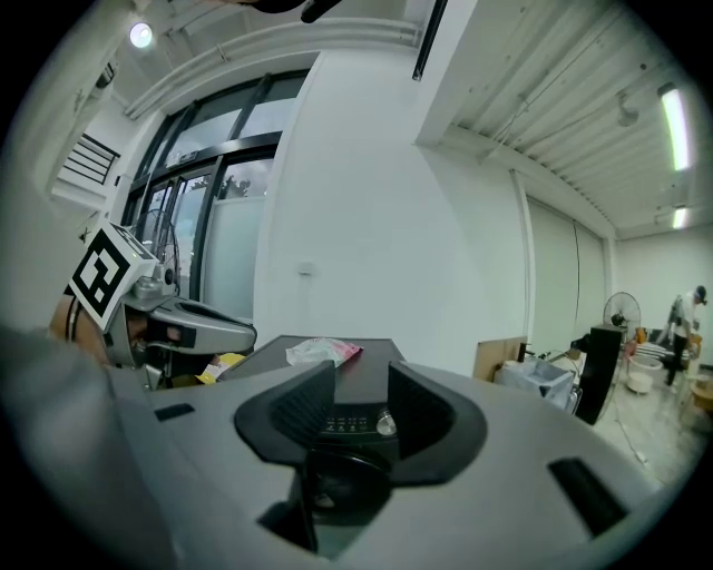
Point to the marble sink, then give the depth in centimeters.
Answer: The camera can't see the marble sink from here.
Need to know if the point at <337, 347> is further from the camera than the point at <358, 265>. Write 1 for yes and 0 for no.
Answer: 0
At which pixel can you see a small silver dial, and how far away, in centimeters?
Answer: <386, 423>, 33.1 centimetres
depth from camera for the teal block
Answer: This photo doesn't show any teal block.
